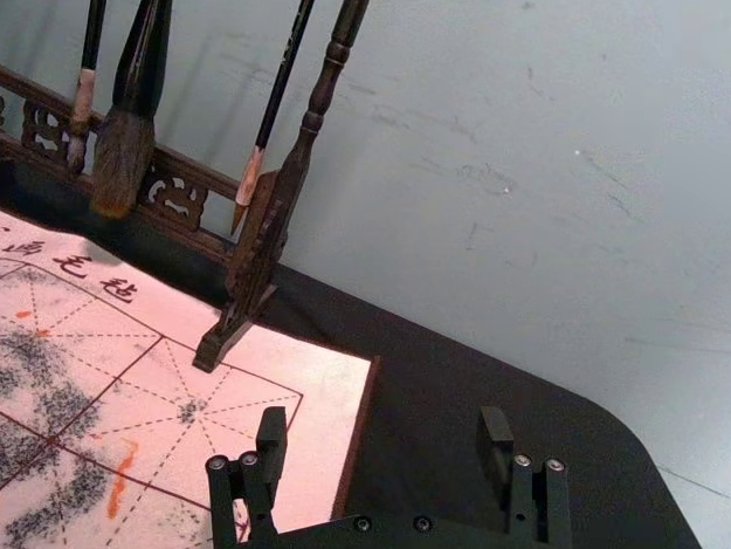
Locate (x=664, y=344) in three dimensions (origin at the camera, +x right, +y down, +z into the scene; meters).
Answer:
(0.288, 0.068, 0.442)

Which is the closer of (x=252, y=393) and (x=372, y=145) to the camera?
(x=252, y=393)

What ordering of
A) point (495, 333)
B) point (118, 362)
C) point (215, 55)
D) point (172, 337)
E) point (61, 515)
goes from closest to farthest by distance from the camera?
point (61, 515) → point (118, 362) → point (172, 337) → point (215, 55) → point (495, 333)

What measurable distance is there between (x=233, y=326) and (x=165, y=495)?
113 millimetres

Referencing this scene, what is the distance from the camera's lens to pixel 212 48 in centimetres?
39.2

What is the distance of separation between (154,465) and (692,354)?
473mm

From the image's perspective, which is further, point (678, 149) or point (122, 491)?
point (678, 149)

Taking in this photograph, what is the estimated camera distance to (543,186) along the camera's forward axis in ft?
1.310

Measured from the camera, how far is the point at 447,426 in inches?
13.46

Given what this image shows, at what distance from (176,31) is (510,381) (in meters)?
0.434

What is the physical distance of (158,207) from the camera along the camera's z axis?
31.8 centimetres

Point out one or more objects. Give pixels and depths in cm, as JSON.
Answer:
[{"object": "black table", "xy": [457, 398], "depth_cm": 37.6}]

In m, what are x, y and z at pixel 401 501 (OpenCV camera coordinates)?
(0.021, 0.134, 0.270)

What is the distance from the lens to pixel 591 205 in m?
0.401

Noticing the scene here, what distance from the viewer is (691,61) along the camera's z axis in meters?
0.352

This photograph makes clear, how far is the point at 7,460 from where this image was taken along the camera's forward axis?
20.0 cm

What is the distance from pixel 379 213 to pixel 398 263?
0.170ft

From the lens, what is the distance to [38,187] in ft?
1.281
